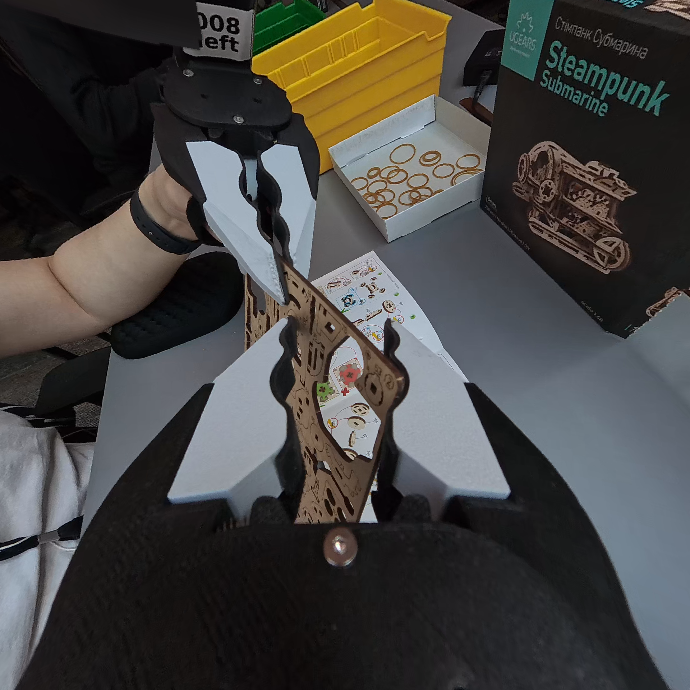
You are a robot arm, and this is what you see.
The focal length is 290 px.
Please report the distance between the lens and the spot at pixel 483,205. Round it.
33 cm.
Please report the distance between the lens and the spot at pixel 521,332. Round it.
26 cm.
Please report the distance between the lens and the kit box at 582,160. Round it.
19 cm.
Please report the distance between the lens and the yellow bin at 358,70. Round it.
35 cm.
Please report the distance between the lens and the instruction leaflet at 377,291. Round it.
30 cm.
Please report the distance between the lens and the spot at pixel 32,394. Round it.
144 cm.
